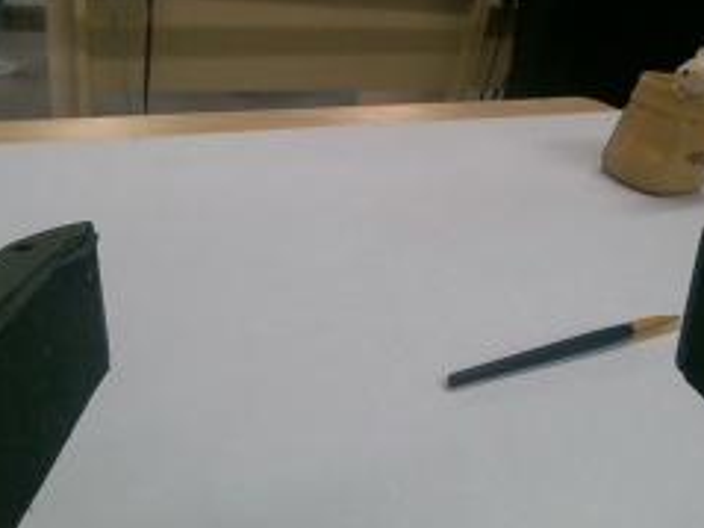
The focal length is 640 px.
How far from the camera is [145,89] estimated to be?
1.573m

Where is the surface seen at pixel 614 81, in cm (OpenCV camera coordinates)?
(58.7, -41.1, 144.3)

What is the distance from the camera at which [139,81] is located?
1568 millimetres

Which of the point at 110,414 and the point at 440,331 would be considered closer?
the point at 110,414

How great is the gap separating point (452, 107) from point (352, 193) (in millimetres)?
319

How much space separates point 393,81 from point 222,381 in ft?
5.987

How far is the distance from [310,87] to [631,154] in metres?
1.445

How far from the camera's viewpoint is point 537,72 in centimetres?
165.3

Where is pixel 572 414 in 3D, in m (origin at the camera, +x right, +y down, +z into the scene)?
(0.088, 0.060, 0.262)

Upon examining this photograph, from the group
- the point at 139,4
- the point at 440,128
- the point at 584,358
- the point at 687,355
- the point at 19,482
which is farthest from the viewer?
the point at 139,4

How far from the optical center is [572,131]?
59.8 centimetres

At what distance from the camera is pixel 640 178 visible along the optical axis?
48.5cm

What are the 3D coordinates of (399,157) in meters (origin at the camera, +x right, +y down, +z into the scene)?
(0.035, -0.079, 0.478)

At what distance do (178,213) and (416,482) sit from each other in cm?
20.3

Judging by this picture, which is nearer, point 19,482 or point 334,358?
point 19,482

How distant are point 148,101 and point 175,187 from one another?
4.442 feet

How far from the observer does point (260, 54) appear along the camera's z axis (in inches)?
67.02

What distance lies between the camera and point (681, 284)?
1.226 feet

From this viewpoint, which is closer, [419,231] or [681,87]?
[419,231]

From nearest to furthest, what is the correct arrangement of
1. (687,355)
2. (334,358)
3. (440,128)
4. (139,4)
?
(687,355) → (334,358) → (440,128) → (139,4)

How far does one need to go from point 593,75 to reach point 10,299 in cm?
162.2

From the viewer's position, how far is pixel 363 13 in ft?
5.836

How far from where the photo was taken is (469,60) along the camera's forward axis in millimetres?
2016
